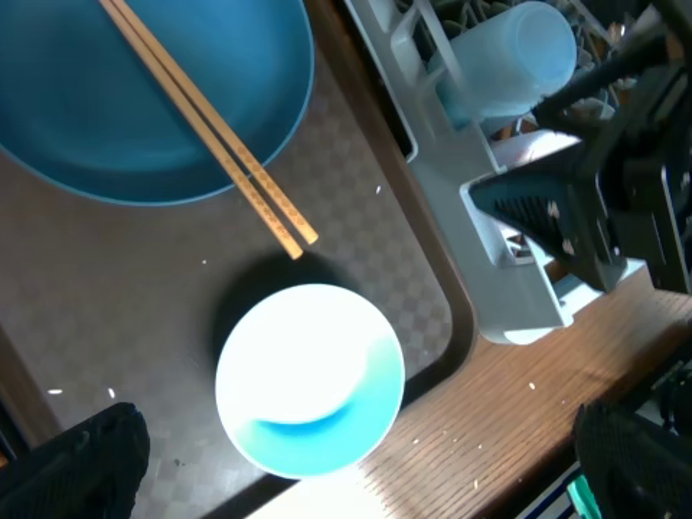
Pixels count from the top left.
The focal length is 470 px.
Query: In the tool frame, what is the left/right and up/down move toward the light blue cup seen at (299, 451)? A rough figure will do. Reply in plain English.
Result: 2 in to the left and 7 in down, roughly.
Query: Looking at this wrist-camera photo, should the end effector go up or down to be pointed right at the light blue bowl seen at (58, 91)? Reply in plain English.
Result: Should be up.
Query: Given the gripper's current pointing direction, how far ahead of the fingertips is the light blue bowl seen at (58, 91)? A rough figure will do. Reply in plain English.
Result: That'd be 10 in.
